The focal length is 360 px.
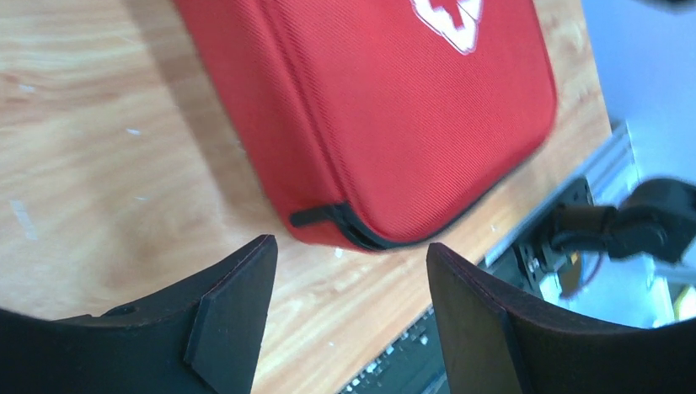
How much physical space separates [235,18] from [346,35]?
0.182 feet

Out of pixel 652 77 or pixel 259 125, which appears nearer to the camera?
pixel 259 125

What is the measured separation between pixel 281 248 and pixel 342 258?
0.178ft

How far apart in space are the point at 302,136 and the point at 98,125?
0.122 meters

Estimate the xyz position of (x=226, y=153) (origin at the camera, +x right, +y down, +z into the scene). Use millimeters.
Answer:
(-82, -29, 246)

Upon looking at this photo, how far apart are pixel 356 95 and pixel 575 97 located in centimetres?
48.8

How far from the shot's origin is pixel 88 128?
0.204m

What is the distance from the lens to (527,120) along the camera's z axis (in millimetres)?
270

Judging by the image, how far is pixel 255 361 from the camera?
12.2cm

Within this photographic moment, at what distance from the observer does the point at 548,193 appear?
0.476m

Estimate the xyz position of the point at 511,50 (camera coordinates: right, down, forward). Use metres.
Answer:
(0.116, -0.103, 0.255)

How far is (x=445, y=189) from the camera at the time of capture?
0.724 ft

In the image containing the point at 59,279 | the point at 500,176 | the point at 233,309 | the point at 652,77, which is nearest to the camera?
the point at 233,309

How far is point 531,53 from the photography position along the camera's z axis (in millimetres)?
271

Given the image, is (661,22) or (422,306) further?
(661,22)

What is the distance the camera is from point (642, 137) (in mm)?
627

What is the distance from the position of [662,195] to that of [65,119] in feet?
1.676

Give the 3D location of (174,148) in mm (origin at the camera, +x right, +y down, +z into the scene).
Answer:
(-109, -30, 229)

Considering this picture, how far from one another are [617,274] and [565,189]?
8.41 inches

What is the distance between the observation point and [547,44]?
491 millimetres

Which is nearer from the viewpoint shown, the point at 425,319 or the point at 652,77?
the point at 425,319

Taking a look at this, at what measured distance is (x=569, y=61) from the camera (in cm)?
52.5

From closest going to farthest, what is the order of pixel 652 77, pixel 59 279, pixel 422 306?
pixel 59 279, pixel 422 306, pixel 652 77
